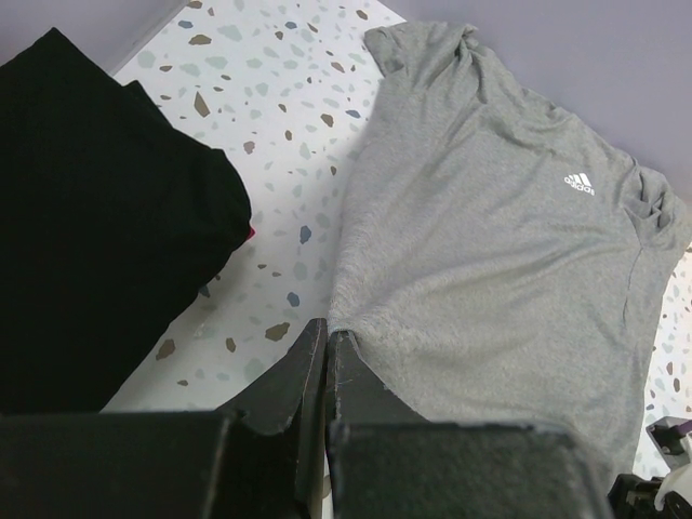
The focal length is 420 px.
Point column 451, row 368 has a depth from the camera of 45.9 cm.
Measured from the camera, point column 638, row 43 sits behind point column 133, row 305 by 28.3 cm.
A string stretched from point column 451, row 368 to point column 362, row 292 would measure 12.8 cm.
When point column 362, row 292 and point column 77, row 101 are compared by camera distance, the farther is point column 362, row 292.
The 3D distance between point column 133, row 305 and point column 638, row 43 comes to 69.5 cm.
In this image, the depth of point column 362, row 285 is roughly 45.2 cm.
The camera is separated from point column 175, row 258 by 30.4 cm.
